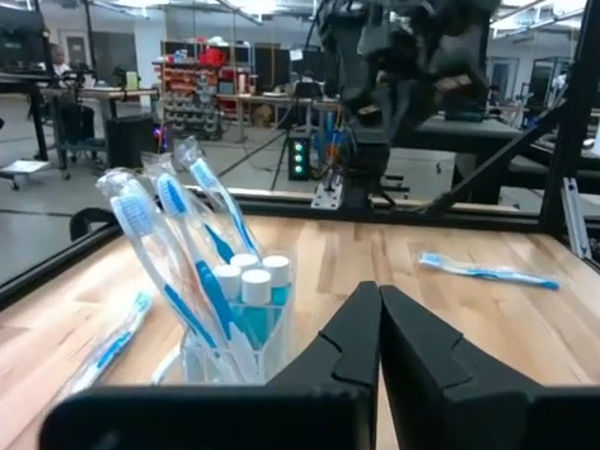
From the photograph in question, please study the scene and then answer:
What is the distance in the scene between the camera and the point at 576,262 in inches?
21.34

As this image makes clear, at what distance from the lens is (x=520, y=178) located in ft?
2.50

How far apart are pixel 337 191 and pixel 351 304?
2.090ft

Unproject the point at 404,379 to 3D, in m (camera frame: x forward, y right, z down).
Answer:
(0.077, 0.020, 0.030)

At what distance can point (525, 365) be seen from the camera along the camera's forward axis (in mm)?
349

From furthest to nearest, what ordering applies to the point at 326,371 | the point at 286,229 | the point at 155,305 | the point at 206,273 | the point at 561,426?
1. the point at 286,229
2. the point at 155,305
3. the point at 206,273
4. the point at 326,371
5. the point at 561,426

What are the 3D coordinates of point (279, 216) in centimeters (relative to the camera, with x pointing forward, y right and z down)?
(68.8, -3.3, -1.3)

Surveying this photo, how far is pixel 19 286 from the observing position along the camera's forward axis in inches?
16.96

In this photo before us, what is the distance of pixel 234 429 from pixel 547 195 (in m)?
0.75

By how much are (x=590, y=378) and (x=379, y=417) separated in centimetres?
20.3

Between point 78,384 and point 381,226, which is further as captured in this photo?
point 381,226

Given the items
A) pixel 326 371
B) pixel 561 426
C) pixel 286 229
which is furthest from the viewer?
pixel 286 229

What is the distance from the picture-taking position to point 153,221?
0.28 meters

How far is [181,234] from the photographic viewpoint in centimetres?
29.3

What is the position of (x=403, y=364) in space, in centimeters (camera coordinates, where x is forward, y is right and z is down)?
(7.7, 2.0, 2.7)

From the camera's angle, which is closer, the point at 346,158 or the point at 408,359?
the point at 408,359

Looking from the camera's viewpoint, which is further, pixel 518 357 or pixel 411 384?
pixel 518 357

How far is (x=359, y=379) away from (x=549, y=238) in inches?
27.08

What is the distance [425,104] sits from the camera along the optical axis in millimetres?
505

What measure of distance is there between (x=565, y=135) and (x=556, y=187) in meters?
0.09

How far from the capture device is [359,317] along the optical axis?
0.08 meters

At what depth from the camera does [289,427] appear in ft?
0.12
